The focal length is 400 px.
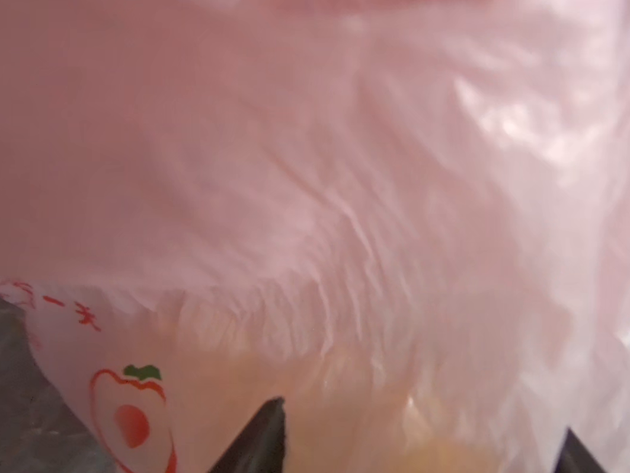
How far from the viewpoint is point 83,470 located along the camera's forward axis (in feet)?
0.81

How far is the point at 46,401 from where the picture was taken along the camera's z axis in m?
0.26

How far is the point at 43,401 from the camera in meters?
0.26

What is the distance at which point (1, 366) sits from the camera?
27.2cm

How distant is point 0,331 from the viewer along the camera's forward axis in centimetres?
28.2

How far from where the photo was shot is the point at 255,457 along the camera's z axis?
73 mm

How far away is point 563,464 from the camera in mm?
61

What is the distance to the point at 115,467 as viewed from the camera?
0.25 meters

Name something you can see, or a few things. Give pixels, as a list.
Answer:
- yellow-orange fake fruit (448, 460)
